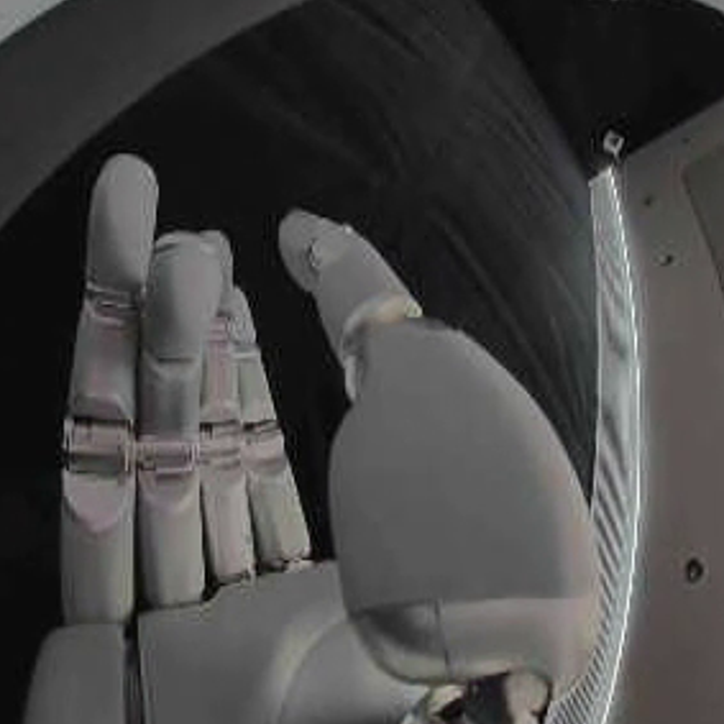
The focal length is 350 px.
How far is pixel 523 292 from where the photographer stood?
1313mm

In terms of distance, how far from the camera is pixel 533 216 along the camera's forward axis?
1558mm

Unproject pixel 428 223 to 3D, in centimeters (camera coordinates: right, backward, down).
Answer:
(20.5, -100.2, -33.1)

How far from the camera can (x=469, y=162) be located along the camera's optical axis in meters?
1.249

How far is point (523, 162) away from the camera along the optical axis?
1.641 meters

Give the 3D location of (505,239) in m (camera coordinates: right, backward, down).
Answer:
(0.582, -1.303, -0.391)

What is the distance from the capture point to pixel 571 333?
1.607 m

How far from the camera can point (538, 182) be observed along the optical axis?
5.650 feet

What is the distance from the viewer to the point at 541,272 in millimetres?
1477

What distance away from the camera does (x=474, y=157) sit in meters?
1.286

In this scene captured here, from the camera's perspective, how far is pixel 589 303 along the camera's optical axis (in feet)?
6.333

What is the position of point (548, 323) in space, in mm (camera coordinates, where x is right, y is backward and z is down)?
(838, -1431, -136)
